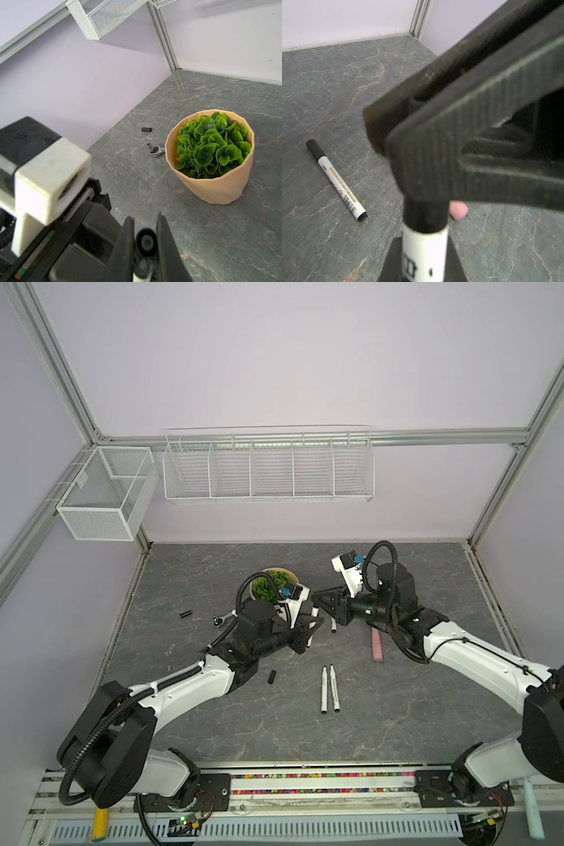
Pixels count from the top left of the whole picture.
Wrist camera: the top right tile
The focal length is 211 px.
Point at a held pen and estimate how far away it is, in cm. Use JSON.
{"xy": [424, 246], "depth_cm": 5.7}
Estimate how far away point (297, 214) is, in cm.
25.6
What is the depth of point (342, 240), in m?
0.254
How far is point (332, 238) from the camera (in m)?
0.251
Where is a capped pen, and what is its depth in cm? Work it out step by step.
Pixel: (336, 180)
Edge pixels: (309, 140), (363, 219)
Size in pixels = √((363 − 309)² + (219 − 140)²) = 96 px
Physical size ≈ 13.8 cm
Depth = focal length × physical size ÷ size in pixels = 211 × 13.8 ÷ 96 = 30.3 cm
